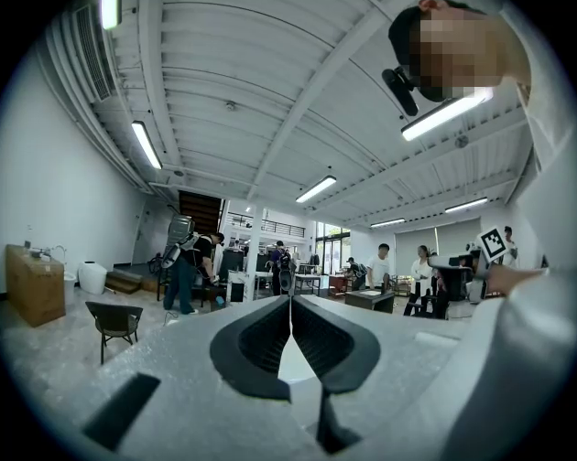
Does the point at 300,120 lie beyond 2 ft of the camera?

yes

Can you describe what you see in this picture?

A wide fisheye view of a large white-walled room where several people stand or work around tables and equipment, with a dark gripper in the foreground and a person wearing a cap leaning in at the upper right.

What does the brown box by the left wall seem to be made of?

It seems to be made of cardboard.

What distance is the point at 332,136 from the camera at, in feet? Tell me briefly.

Roughly 5.3 ft from the viewpoint.

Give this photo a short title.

People at work in a bright workshop

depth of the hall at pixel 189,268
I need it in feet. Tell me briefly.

The camera is 6.7 ft from the hall at pixel 189,268.

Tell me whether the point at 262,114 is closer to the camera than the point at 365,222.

yes

